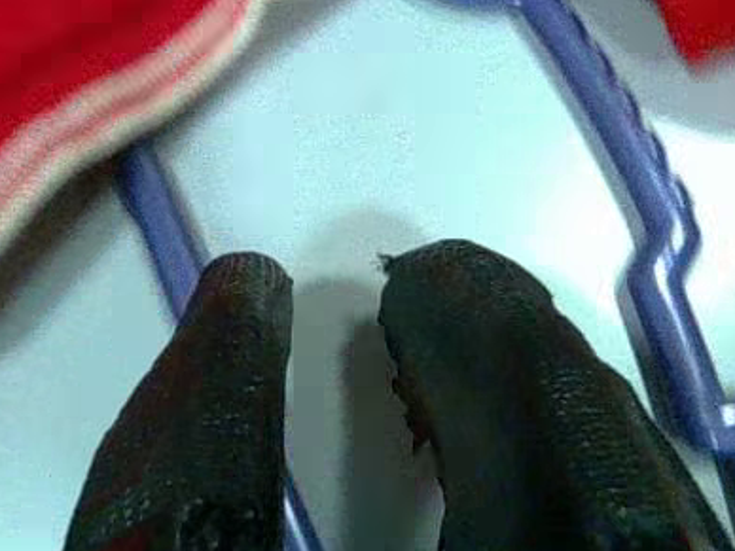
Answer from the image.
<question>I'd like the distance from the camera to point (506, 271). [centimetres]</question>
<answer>9.1 cm</answer>
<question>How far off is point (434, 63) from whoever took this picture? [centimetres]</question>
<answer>13.8 cm</answer>
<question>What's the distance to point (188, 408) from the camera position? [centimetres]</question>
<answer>6.8 cm</answer>
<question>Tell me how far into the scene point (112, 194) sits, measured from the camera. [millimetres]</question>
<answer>129 mm</answer>
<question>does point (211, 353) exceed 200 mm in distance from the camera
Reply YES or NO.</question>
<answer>NO</answer>
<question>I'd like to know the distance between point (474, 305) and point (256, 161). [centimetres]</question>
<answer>6.0 cm</answer>
